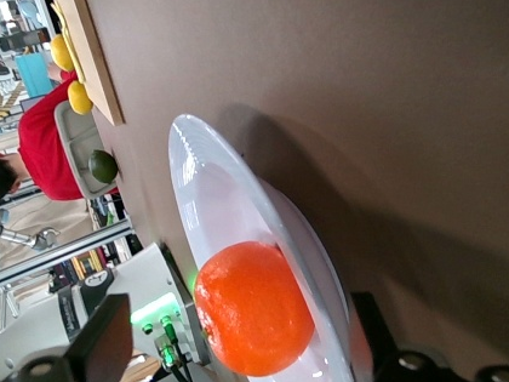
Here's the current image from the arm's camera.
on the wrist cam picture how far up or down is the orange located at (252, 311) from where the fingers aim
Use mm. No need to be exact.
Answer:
32 mm down.
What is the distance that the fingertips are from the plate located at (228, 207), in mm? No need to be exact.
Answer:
151 mm.
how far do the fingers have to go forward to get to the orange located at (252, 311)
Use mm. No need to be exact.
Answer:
60 mm.
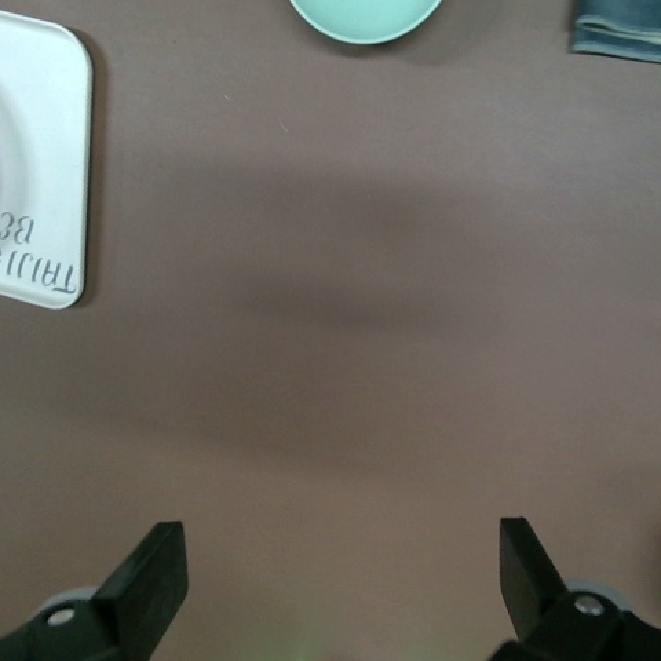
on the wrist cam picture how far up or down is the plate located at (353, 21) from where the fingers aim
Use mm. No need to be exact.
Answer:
271 mm up.
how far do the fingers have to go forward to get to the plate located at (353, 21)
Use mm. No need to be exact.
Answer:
280 mm.
